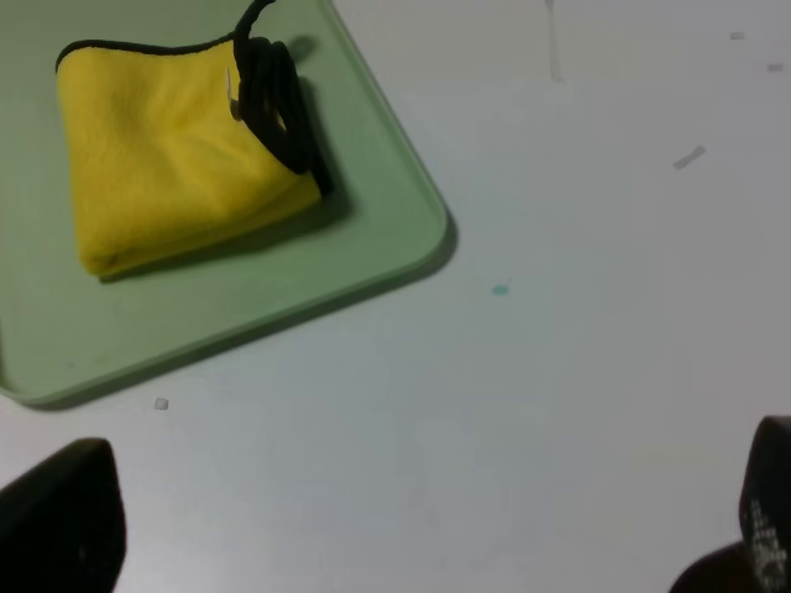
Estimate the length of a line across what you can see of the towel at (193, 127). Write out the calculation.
Real span ≈ 14.4 cm
Opposite edges: (69, 166), (302, 95)
Apparent span = √((302 − 69)² + (166 − 95)²) = 244 px
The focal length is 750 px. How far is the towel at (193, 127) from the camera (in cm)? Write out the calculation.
Distance = focal length × real span / apparent span = 750 × 14.4 / 244 = 44.3 cm
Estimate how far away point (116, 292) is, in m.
0.440
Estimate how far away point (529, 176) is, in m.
0.465
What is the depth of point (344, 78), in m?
0.521
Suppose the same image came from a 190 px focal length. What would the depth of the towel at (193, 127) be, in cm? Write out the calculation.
Distance = focal length × real span / apparent span = 190 × 14.4 / 244 = 11.2 cm
